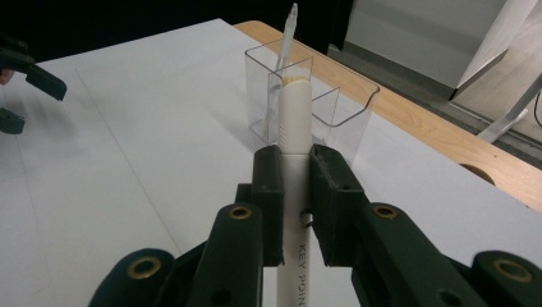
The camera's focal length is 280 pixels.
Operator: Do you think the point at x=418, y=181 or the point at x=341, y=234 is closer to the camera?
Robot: the point at x=341, y=234
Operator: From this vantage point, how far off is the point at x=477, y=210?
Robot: approx. 10.9 inches
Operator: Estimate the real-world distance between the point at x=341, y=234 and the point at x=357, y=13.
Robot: approx. 76.9 inches
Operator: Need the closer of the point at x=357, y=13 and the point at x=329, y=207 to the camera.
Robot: the point at x=329, y=207
